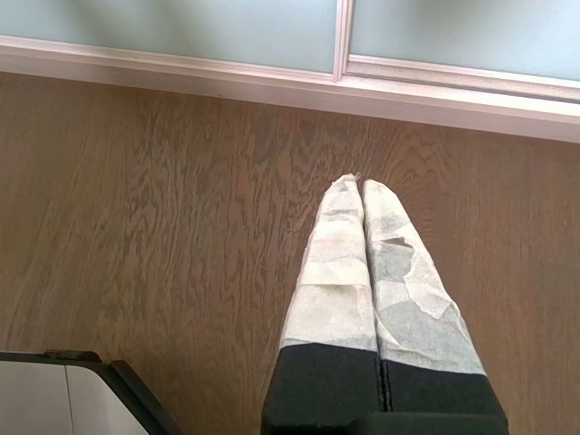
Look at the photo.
I'd like the distance from the camera to the slim vertical frame strip. Use metres.

0.58 m

What distance separates point x=122, y=304 from the camera? Use metres.

0.72 m

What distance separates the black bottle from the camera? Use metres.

I can't answer that: there isn't a black bottle in the photo.

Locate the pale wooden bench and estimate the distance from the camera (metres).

I can't spot any pale wooden bench.

